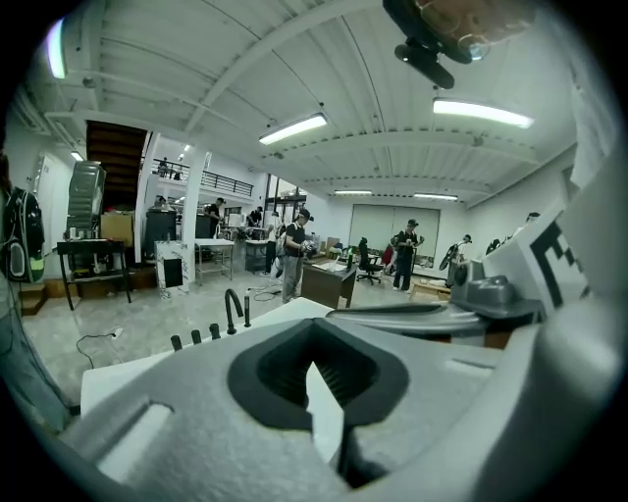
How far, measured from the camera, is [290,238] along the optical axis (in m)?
2.18

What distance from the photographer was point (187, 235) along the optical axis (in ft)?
6.67

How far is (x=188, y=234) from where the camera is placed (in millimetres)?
2046
